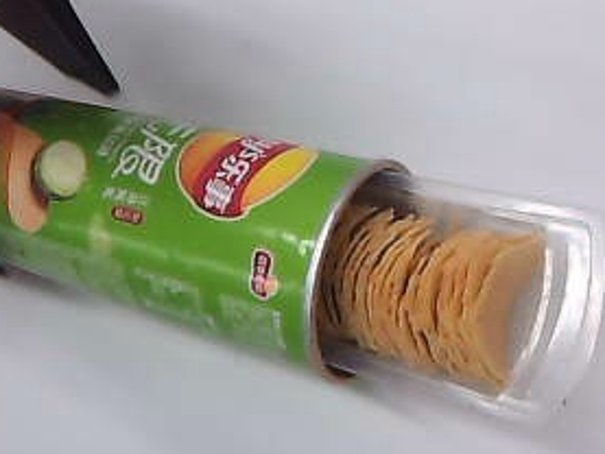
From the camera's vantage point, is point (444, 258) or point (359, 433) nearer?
point (444, 258)

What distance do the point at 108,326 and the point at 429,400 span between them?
13.0 cm

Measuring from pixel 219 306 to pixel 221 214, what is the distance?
26 millimetres

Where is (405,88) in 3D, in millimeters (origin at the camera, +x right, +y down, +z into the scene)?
(37, -50, 360)

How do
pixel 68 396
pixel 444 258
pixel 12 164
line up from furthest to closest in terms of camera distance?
pixel 68 396, pixel 12 164, pixel 444 258

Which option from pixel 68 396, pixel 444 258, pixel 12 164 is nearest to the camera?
pixel 444 258

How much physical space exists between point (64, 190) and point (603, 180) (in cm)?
17.0

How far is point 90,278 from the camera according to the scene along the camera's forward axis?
1.025ft

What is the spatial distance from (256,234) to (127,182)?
51 millimetres

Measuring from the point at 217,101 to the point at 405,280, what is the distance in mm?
163

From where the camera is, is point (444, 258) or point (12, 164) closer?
point (444, 258)

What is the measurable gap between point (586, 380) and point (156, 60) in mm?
217

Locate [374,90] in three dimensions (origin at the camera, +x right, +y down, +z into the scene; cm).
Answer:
(2.6, -5.0, 36.5)

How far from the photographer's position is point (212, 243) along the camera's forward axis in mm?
273

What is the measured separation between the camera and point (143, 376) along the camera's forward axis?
0.364 m

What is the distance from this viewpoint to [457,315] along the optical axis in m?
0.246

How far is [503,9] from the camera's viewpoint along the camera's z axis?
35.3 centimetres

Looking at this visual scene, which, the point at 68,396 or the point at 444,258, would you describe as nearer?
the point at 444,258

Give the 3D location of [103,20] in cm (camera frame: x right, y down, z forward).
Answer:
(-8.8, -9.1, 43.4)

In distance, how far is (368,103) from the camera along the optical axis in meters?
0.363

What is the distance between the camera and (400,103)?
35.8 centimetres

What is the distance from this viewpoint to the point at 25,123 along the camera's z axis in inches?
12.77

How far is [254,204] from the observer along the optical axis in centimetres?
26.9
